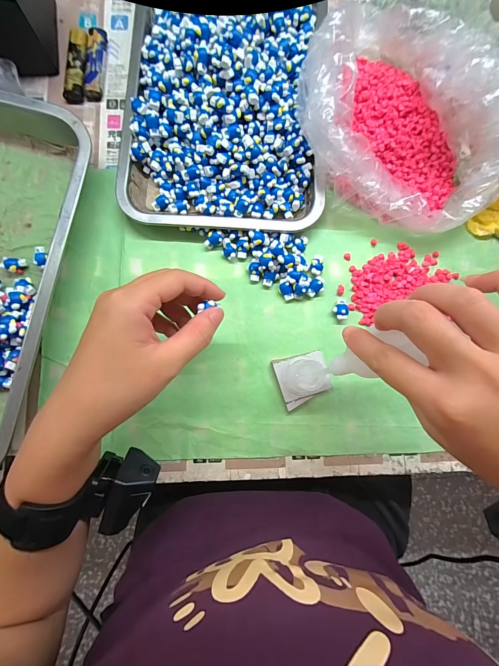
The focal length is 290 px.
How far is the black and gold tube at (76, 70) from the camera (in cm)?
32.2
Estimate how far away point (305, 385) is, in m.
0.278
